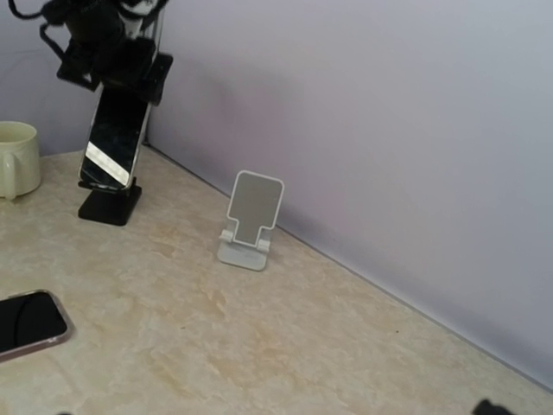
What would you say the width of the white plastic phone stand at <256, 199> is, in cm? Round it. about 6 centimeters
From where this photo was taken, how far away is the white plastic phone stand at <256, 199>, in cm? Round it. about 58 centimeters
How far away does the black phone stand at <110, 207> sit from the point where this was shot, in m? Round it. about 0.62 meters
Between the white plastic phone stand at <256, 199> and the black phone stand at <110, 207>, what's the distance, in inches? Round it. about 9 inches
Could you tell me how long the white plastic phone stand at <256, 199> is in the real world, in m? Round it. about 0.12 meters
